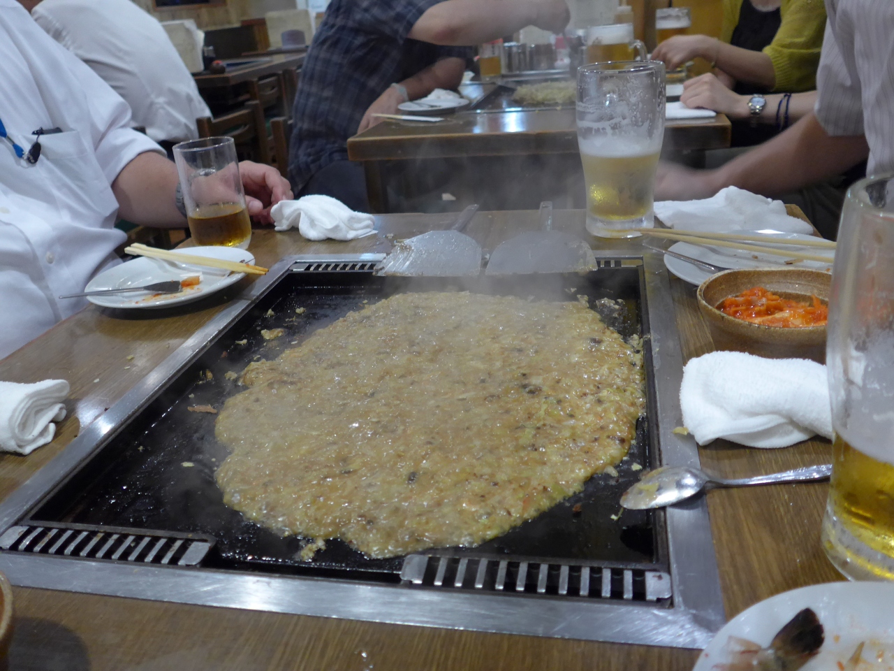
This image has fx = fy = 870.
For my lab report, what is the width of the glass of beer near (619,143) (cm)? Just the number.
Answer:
8
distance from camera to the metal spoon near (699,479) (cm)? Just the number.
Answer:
50
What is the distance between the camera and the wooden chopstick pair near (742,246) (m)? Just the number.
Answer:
0.72
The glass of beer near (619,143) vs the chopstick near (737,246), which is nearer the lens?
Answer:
chopstick
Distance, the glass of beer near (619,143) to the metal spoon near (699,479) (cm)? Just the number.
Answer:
45
